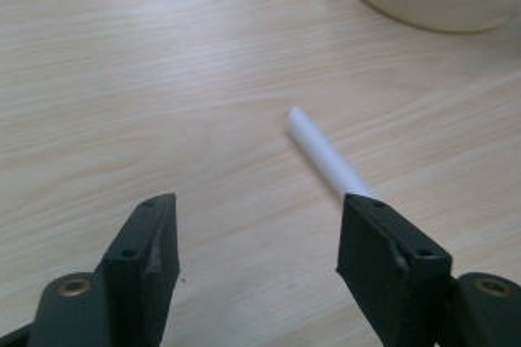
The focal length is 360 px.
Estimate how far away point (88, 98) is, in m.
0.198
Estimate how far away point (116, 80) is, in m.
0.208
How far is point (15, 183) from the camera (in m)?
0.165
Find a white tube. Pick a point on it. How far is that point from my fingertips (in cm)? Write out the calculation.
Where the fingertips would meet: pixel (254, 223), depth ≈ 11.4 cm
White tube: pixel (334, 170), depth ≈ 17.1 cm
Ahead = object depth − fingertip depth = 17.1 − 11.4 = 5.7 cm
Right of the fingertips ≈ 4.3 cm
Down from the fingertips ≈ -2.1 cm
Straight-line distance = √(ahead² + right² + down²) = √(5.7² + 4.3² + (-2.1)²) = 7.4 cm
